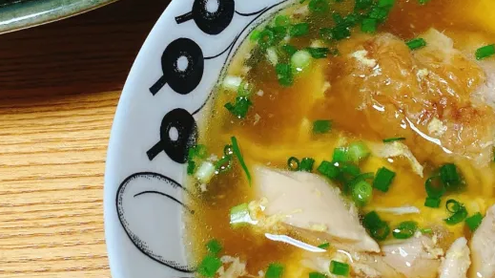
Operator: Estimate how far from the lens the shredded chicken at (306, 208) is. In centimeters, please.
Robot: Roughly 29.6 cm.
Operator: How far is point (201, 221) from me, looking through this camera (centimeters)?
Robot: Roughly 29.7 cm.
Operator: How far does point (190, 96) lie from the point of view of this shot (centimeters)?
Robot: Roughly 30.6 cm.
